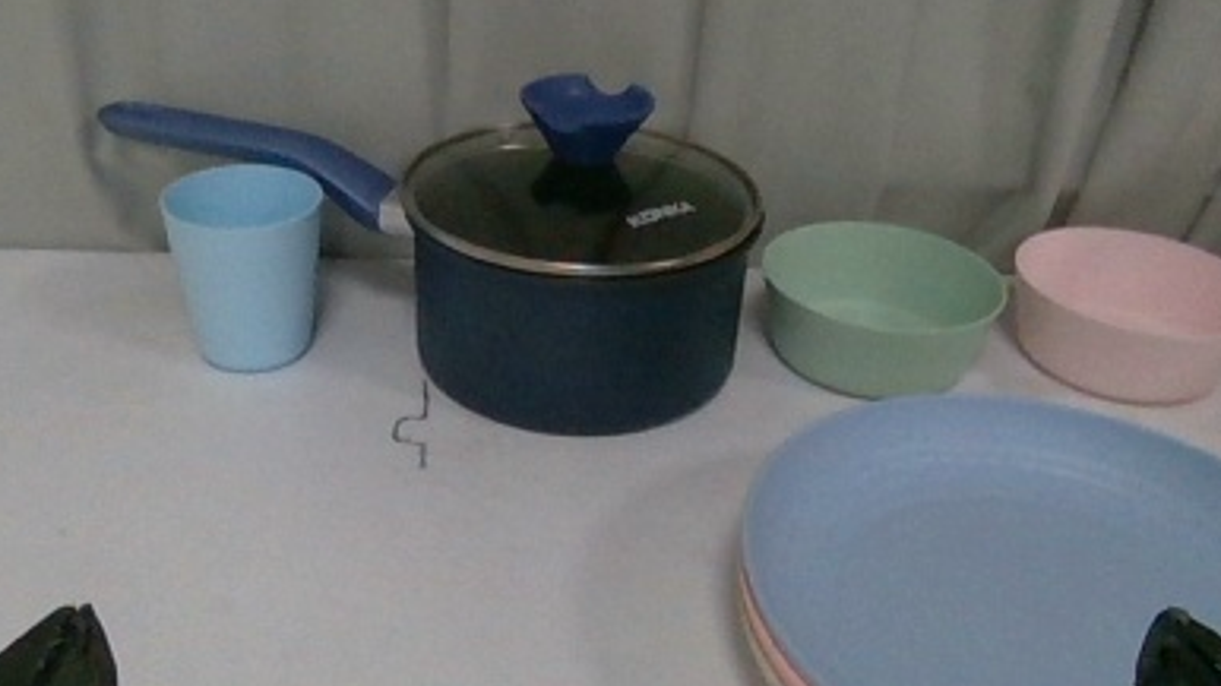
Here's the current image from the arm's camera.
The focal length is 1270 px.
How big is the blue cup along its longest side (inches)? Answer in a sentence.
I make the blue cup about 4.1 inches.
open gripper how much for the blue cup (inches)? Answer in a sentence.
I'd put it at 2.5 inches.
